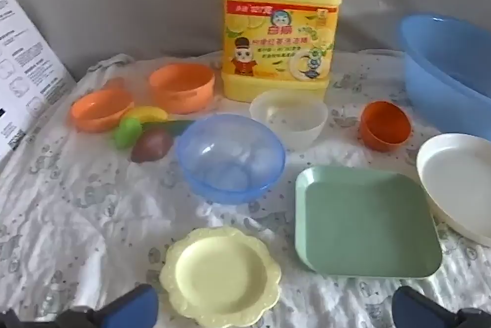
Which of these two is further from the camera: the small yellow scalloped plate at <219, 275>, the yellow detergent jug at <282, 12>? The yellow detergent jug
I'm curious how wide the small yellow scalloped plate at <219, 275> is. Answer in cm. ~10.2 centimeters
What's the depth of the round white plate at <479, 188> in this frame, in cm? ~41.0 centimeters
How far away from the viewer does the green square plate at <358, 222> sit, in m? ~0.364 meters
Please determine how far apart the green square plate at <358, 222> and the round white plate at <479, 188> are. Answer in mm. ~183 millimeters
